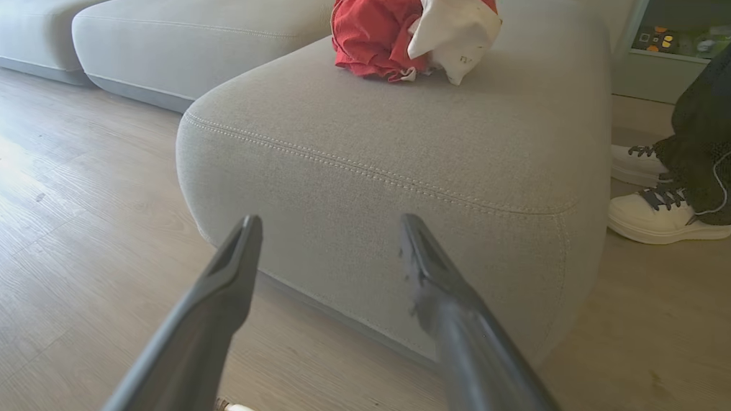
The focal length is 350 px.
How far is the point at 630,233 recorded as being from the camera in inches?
30.73

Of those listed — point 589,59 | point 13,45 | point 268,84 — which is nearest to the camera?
point 268,84

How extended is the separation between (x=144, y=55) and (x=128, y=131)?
0.263 m

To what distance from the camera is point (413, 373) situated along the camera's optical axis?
55.0 cm

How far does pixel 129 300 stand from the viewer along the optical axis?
2.069ft

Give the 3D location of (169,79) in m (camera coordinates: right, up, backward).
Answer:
(-0.626, 0.401, -1.051)

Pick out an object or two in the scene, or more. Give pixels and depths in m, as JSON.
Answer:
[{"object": "white fold turned outward", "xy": [456, 29], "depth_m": 0.389}]

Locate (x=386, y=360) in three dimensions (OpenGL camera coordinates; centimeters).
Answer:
(3.0, -23.9, -56.3)

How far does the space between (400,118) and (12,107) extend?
1.763 metres

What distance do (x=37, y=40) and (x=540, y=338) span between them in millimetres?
1953

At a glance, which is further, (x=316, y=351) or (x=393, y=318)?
(x=316, y=351)

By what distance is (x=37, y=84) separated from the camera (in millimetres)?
1479

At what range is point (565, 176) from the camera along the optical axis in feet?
1.146

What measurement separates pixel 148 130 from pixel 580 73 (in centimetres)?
121.9

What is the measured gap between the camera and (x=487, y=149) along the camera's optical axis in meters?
0.360

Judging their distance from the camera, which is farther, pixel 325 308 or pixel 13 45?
pixel 13 45

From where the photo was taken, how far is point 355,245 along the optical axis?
1.311 feet

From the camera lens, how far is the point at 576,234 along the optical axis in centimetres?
33.3
